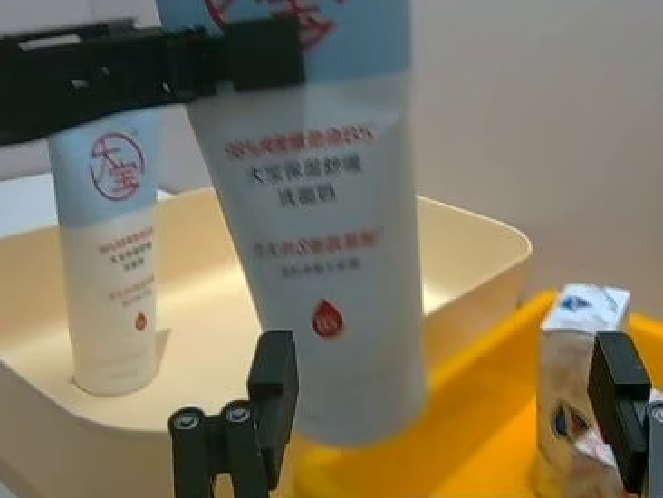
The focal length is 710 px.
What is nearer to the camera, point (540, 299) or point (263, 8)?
point (263, 8)

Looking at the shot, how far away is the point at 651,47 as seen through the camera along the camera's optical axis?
0.430m

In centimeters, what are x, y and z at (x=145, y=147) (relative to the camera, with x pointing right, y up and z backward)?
(-10.7, 6.0, -42.4)

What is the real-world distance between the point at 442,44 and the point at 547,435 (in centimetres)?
31.4

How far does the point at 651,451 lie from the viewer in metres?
0.135

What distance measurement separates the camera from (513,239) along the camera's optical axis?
20.46 inches

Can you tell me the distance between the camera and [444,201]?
575mm

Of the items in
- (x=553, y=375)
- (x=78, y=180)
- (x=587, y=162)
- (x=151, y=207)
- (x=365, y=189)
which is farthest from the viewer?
(x=587, y=162)

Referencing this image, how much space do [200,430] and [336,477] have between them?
15.3 centimetres

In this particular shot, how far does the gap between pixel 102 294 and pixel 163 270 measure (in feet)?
0.474

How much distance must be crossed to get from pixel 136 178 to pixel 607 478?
29.9 cm

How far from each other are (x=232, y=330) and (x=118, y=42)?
0.381 meters

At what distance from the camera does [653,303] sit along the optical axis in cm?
47.5

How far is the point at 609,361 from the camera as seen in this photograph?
6.13 inches

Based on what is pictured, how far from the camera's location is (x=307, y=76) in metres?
0.179

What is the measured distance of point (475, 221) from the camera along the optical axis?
1.786 feet

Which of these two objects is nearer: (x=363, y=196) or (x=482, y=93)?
(x=363, y=196)

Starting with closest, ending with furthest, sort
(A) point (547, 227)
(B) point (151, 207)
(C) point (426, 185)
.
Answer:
(B) point (151, 207) → (A) point (547, 227) → (C) point (426, 185)

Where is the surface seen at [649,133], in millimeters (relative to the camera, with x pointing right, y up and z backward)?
(208, 76, -445)

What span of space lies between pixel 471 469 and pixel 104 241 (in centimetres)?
23.8

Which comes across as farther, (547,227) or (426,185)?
(426,185)

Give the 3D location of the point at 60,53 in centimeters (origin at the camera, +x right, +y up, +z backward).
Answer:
(-6.1, 4.4, -16.4)

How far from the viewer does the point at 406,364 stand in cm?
22.5
